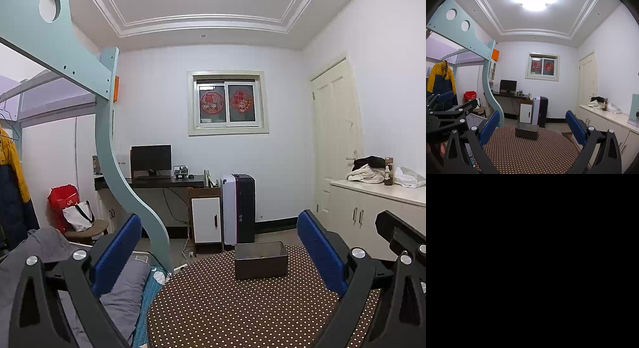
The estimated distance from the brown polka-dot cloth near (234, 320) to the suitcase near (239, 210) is 1.62 m.
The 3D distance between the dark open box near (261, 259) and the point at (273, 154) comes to 2.13 m.
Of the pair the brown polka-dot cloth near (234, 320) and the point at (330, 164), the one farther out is the point at (330, 164).
